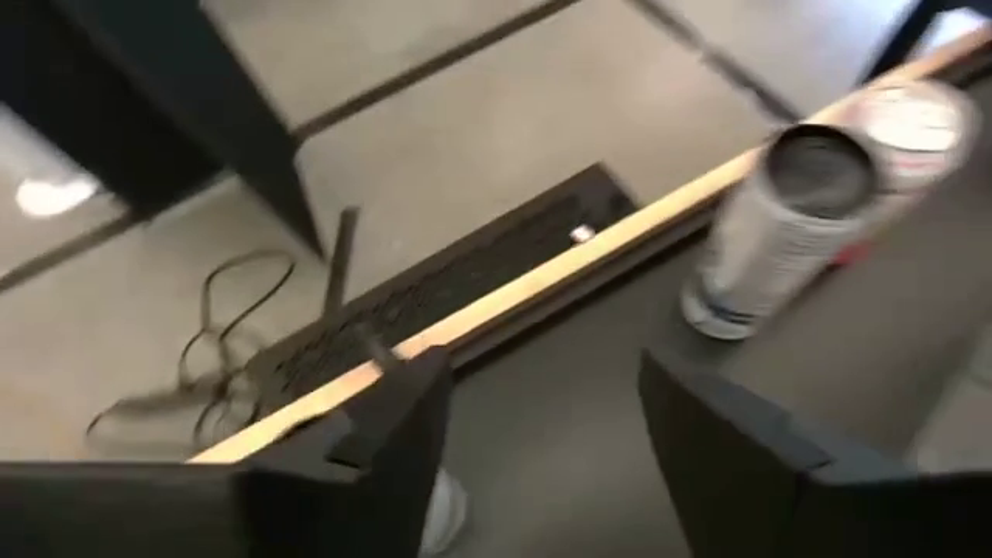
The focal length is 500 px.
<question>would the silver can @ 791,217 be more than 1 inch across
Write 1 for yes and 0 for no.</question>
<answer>1</answer>
